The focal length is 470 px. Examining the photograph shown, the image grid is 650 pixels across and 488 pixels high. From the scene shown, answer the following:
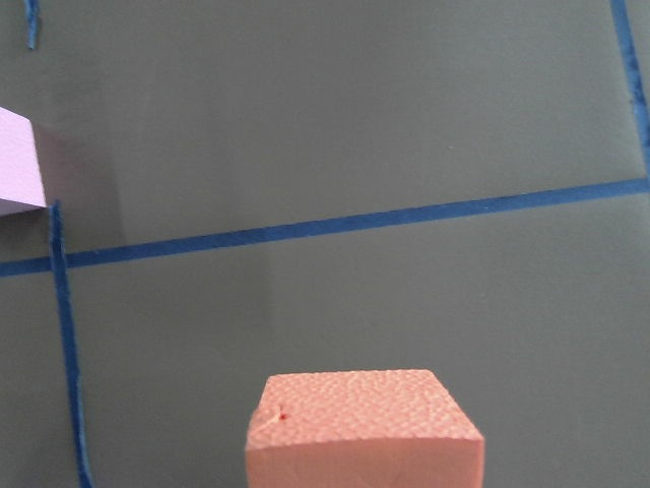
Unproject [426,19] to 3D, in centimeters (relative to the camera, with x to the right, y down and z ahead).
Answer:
(6.8, -15.2, 31.8)

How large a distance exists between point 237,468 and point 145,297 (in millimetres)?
127

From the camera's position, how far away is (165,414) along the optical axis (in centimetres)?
30.9

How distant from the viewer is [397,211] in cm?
31.2

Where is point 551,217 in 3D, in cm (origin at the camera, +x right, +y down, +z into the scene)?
(14.9, -1.9, 30.9)

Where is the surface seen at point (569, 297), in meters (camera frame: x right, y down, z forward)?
(0.159, 0.033, 0.307)

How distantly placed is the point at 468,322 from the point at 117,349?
0.760 feet

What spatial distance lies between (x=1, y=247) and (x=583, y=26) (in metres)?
0.418

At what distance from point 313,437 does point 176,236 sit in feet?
0.759

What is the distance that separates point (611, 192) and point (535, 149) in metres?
0.057

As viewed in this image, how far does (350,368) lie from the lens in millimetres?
307

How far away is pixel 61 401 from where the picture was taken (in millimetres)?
311

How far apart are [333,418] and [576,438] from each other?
0.258 meters

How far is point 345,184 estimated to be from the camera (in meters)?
0.314

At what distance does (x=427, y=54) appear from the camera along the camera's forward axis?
1.038ft

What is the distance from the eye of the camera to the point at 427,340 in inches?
12.10

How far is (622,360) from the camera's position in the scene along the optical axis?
0.999 ft

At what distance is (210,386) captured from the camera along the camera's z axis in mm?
309
